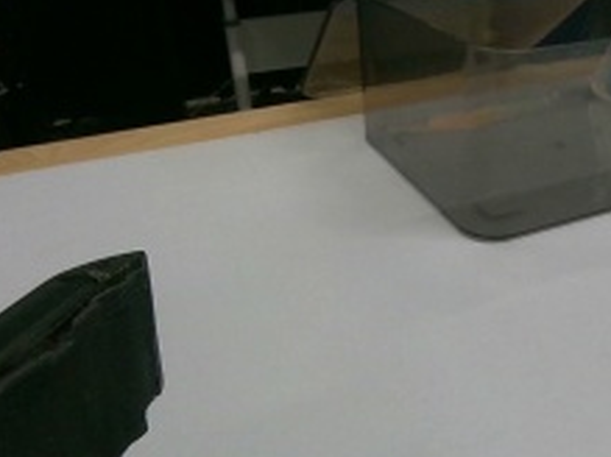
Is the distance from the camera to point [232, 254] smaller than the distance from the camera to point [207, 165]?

Yes.

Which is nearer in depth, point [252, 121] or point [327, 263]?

Point [327, 263].

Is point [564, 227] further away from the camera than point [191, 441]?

Yes.

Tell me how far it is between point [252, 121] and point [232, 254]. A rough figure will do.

About 0.20 m.

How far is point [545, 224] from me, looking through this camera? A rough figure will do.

About 0.31 m.

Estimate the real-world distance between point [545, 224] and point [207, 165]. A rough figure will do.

About 0.22 m.

